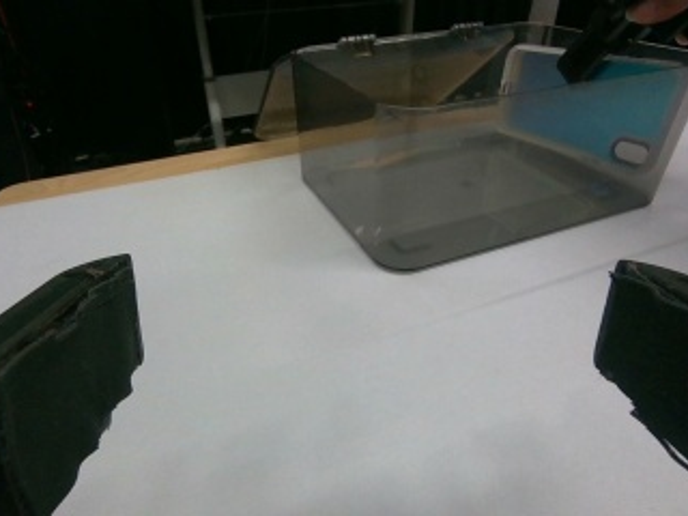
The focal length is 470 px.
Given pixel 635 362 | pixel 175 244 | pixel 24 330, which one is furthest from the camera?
pixel 175 244

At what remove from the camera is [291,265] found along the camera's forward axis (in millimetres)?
286

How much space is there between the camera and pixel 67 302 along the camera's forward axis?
7.2 cm

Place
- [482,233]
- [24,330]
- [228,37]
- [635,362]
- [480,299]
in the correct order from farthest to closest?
[228,37], [482,233], [480,299], [635,362], [24,330]

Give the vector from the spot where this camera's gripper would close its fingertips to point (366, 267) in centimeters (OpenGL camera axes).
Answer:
(0.8, 0.1, -16.9)

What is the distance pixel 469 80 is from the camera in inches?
16.50

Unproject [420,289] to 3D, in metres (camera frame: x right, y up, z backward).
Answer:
(0.043, -0.018, -0.265)

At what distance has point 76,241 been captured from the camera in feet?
1.016

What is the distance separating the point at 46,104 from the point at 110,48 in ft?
1.419

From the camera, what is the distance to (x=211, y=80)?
156.1 centimetres

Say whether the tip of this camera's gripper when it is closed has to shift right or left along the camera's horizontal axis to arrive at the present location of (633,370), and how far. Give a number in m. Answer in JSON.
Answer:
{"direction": "right", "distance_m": 0.046}

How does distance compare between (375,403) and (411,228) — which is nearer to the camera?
(375,403)

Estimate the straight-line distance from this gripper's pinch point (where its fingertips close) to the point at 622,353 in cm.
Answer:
5.3

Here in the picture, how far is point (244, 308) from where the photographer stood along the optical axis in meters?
0.253

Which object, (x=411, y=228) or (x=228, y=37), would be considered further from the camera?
(x=228, y=37)

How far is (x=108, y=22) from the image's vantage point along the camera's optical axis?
1397 mm

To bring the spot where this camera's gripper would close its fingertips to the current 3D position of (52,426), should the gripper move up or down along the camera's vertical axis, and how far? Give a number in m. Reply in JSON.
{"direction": "down", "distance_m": 0.018}

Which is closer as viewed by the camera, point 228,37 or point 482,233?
point 482,233

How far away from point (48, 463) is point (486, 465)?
6.22 inches

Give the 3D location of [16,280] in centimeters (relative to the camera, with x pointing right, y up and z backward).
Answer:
(-20.1, -1.4, -27.5)

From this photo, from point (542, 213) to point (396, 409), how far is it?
0.168 m

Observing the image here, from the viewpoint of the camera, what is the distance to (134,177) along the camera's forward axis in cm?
43.0

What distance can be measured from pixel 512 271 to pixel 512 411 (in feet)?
0.336

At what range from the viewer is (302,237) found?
0.312 metres

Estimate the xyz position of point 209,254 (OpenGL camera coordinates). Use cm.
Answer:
(-8.6, 0.2, -29.5)

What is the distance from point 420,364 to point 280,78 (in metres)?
0.267

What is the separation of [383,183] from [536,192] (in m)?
0.101
